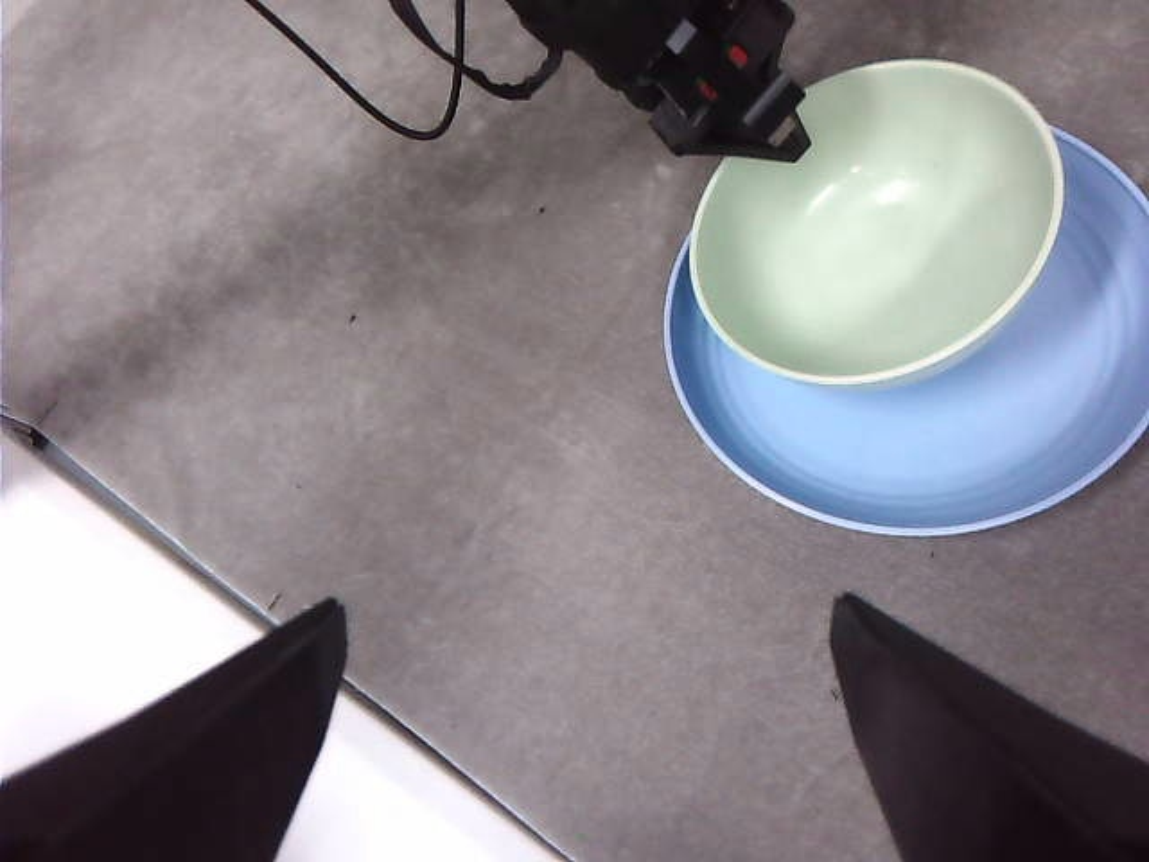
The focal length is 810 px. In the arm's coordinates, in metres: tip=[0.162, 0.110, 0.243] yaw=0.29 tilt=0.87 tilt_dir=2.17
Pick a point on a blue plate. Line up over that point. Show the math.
Blue plate: at (982, 444)
Spot straight below the gripper: (780, 742)
Gap right in the picture ≈ 0.091 m
Gap up in the picture ≈ 0.110 m
Picture right, in the arm's axes = (cos(yaw), sin(yaw)) = (cos(0.29), sin(0.29)) = (0.958, 0.286)
Picture up, in the arm's axes = (-sin(yaw), cos(yaw)) = (-0.286, 0.958)
Move = gap right × picture right + gap up × picture up = 0.091 × (0.958, 0.286) + 0.110 × (-0.286, 0.958) = (0.056, 0.131) m
New position = tip + move = (0.162, 0.110) + (0.056, 0.131) = (0.218, 0.241) m
Length of the move = √(0.056² + 0.131²) = 0.142 m
Lined up before moving (within 0.02 m)? 0.142 ≥ 0.02, so no
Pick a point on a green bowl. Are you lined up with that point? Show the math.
Green bowl: at (859, 264)
Spot straight below the gripper: (780, 742)
Gap right in the picture ≈ 0.055 m
Gap up in the picture ≈ 0.196 m
Picture right, in the arm's axes = (cos(yaw), sin(yaw)) = (cos(0.29), sin(0.29)) = (0.958, 0.286)
Picture up, in the arm's axes = (-sin(yaw), cos(yaw)) = (-0.286, 0.958)
Move = gap right × picture right + gap up × picture up = 0.055 × (0.958, 0.286) + 0.196 × (-0.286, 0.958) = (-0.003, 0.203) m
New position = tip + move = (0.162, 0.110) + (-0.003, 0.203) = (0.159, 0.313) m
Length of the move = √((-0.003)² + 0.203²) = 0.203 m
Lined up (within 0.02 m)? 0.203 ≥ 0.02, so no
